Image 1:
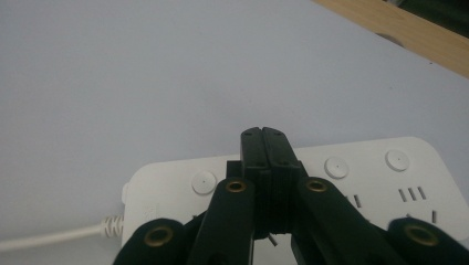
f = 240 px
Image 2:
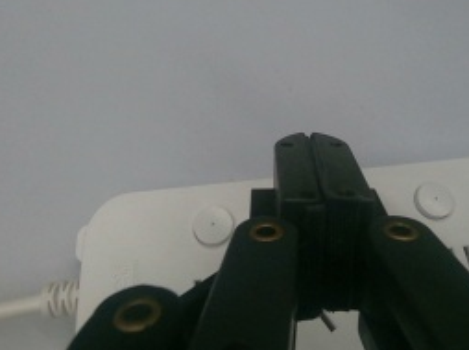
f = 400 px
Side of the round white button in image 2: right.
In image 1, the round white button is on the right.
